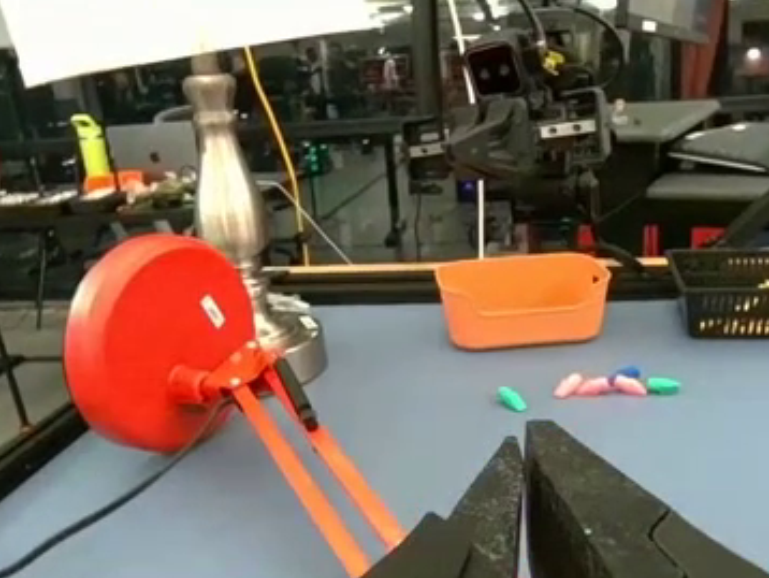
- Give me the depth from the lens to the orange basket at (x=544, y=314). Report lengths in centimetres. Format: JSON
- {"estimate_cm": 61.7}
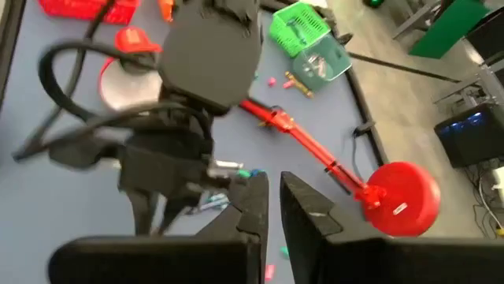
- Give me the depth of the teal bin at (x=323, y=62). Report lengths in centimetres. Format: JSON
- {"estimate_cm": 69.4}
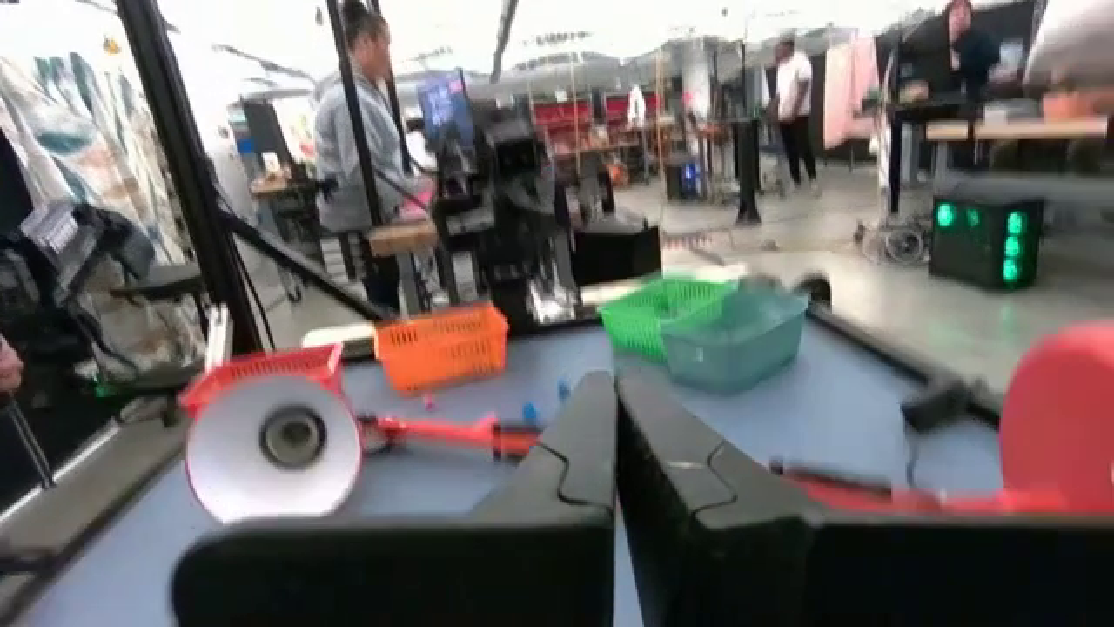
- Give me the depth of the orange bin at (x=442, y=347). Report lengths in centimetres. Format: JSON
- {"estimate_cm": 63.6}
